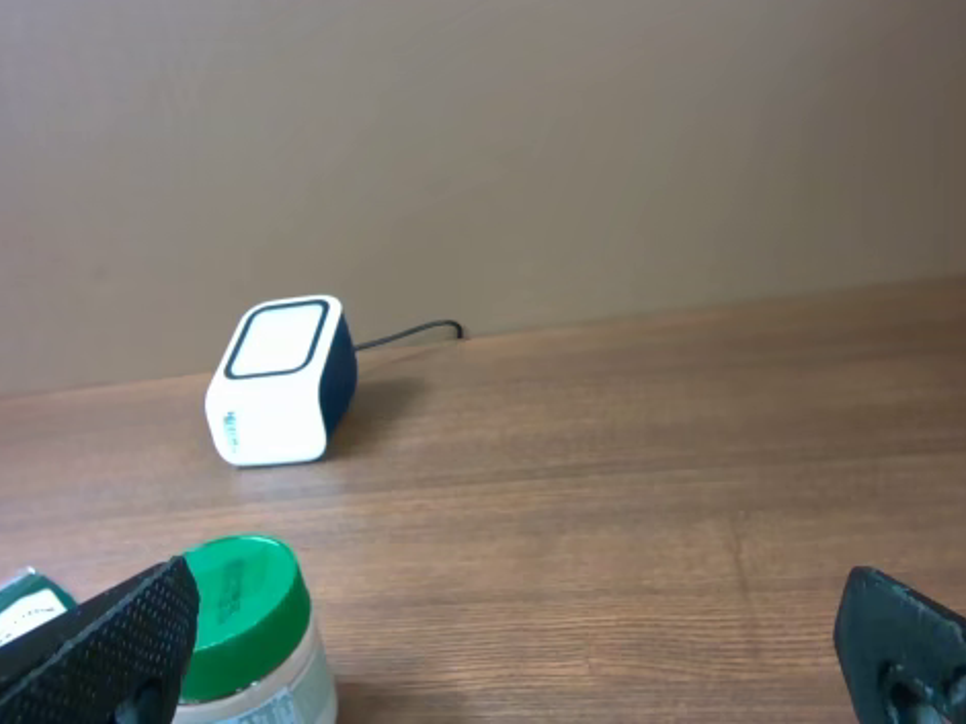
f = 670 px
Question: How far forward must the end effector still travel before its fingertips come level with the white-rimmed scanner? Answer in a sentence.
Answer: The remaining forward travel before the fingers are even with the white-rimmed scanner is 0.346 m.

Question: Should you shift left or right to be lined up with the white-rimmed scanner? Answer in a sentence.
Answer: In the photo, the white-rimmed scanner is found to the left of the gripper.

